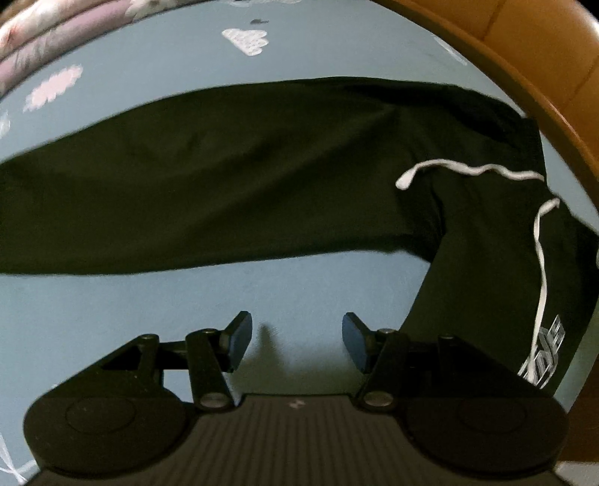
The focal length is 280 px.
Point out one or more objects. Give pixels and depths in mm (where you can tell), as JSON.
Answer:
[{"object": "white printed logo", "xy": [543, 355]}, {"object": "blue bed sheet", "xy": [187, 291], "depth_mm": 208}]

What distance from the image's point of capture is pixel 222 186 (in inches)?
9.30

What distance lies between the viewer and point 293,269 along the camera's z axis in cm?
22.7

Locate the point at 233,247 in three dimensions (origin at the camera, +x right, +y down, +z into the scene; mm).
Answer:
(-54, -6, 222)

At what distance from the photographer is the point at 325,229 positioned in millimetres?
233

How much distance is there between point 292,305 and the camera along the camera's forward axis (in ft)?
0.706

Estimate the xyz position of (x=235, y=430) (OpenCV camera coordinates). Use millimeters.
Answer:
(-14, 37, 50)

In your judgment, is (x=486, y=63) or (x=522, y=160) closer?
(x=522, y=160)

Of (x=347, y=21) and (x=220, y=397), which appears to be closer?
(x=220, y=397)

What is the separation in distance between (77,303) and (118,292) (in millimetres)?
47

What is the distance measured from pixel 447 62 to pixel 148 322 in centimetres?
71.3

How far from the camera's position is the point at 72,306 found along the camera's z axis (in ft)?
0.606

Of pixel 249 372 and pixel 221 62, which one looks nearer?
pixel 249 372

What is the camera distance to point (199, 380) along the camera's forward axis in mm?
72

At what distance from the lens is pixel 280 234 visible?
0.229m

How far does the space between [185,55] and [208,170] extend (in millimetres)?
292

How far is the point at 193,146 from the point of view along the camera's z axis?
251mm

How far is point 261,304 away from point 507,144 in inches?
15.24
